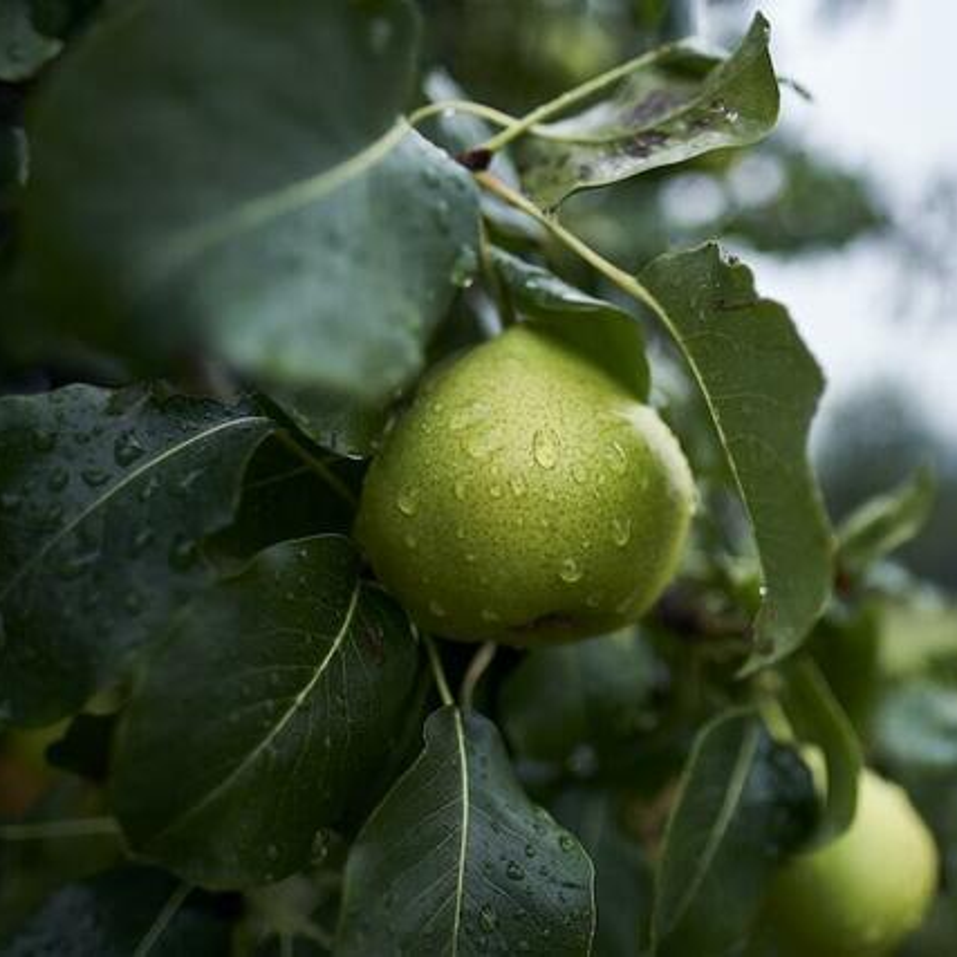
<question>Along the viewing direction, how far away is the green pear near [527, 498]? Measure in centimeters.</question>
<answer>32.5</answer>
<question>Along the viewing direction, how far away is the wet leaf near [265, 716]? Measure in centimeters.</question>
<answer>31.0</answer>
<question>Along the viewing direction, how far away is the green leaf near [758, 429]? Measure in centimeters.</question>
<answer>33.2</answer>
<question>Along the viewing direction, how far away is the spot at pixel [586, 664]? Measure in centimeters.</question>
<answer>43.5</answer>
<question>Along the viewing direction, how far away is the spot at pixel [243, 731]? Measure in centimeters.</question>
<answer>30.7</answer>
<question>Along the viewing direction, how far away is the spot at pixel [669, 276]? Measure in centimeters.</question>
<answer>33.1</answer>
